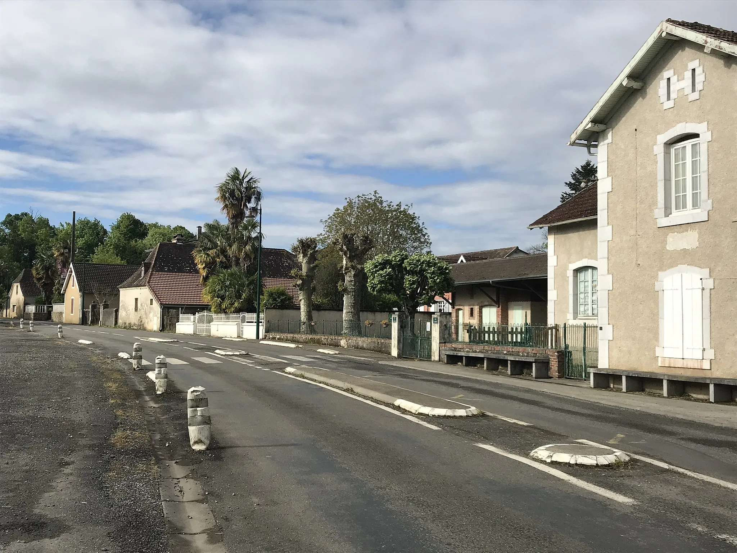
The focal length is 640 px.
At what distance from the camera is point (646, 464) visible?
7871 millimetres

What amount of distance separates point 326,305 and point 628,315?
3258cm

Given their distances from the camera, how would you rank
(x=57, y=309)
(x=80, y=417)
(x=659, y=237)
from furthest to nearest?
(x=57, y=309)
(x=659, y=237)
(x=80, y=417)

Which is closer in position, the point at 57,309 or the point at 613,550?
the point at 613,550

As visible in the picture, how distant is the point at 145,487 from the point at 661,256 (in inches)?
534

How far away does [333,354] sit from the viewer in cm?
2805

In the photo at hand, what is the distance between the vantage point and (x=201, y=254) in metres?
49.5

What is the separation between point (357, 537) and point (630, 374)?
12.8 m

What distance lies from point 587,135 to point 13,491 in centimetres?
1672

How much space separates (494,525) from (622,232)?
517 inches

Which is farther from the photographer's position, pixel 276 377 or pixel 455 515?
pixel 276 377

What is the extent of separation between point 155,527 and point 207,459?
255 centimetres

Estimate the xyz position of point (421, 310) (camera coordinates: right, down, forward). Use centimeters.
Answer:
(459, 295, 5459)

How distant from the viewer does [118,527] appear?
5.59 m

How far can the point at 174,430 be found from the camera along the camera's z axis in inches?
398

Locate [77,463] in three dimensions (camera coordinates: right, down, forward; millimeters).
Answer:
(-3612, 2325, 7883)

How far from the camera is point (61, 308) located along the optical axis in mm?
76875

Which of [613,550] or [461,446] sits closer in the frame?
[613,550]

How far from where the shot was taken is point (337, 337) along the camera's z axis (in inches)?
1312

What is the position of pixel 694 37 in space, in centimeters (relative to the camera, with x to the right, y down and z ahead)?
(782, -572, 1523)

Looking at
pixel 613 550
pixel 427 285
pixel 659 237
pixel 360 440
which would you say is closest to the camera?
pixel 613 550

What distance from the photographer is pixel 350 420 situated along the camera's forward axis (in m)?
10.8

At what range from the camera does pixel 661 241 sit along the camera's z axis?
1592cm
